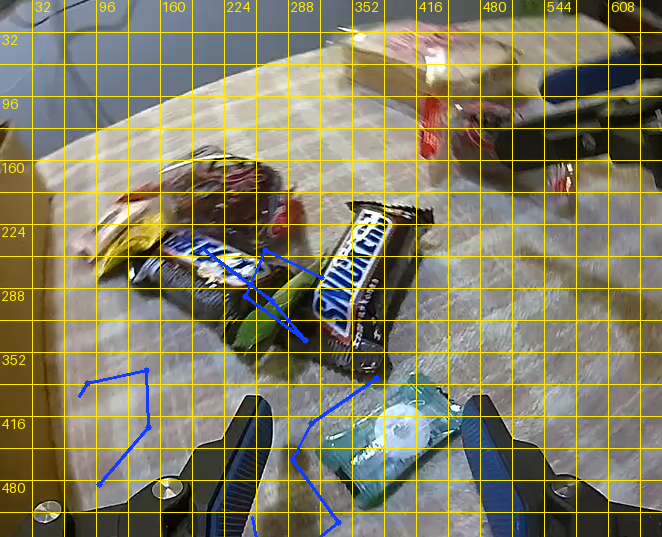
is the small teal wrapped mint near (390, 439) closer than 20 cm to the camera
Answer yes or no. yes
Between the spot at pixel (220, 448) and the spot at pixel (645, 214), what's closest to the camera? the spot at pixel (220, 448)
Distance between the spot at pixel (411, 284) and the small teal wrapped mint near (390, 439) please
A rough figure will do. about 7 cm
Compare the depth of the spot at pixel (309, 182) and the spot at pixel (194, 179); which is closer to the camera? the spot at pixel (194, 179)
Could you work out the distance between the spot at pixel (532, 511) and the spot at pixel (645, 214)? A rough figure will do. about 20 cm
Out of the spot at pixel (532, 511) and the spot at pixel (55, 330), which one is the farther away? the spot at pixel (55, 330)
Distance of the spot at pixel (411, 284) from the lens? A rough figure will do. about 18 cm
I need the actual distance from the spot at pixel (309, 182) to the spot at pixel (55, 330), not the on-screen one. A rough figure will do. about 15 cm
